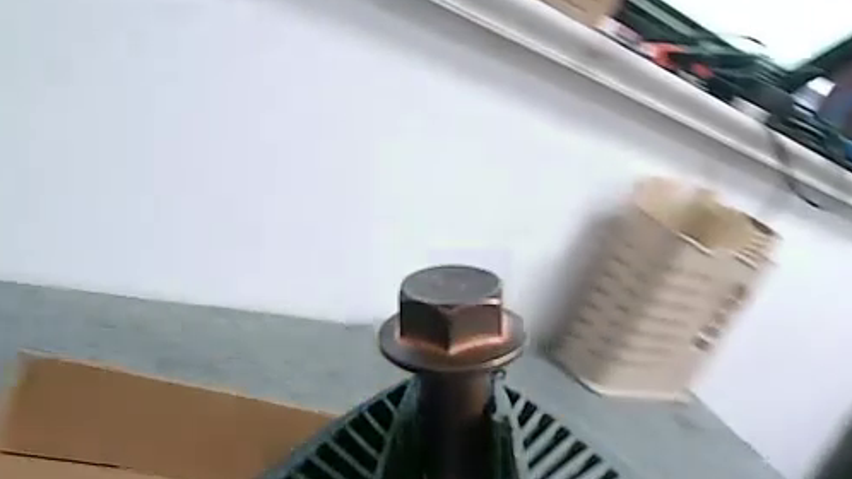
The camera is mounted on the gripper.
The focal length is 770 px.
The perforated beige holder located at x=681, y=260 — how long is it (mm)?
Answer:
201 millimeters
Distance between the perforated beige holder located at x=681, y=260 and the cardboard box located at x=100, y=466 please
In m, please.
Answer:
0.449 meters
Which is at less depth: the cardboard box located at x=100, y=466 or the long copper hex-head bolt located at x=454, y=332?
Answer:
the long copper hex-head bolt
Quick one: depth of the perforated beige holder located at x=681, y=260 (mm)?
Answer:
630 millimeters
